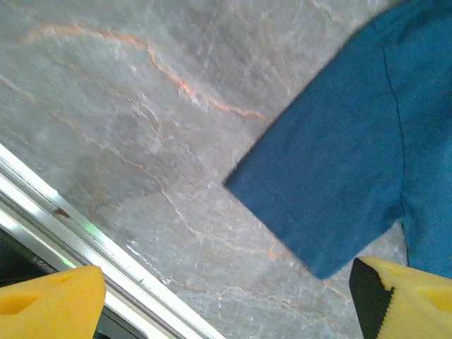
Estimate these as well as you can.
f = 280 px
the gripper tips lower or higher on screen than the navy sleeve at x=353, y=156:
lower
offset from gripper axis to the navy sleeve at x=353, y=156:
13.1 centimetres to the right, then 3.9 centimetres down
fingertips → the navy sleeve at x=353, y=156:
23.8 centimetres
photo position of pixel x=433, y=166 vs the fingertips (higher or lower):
higher
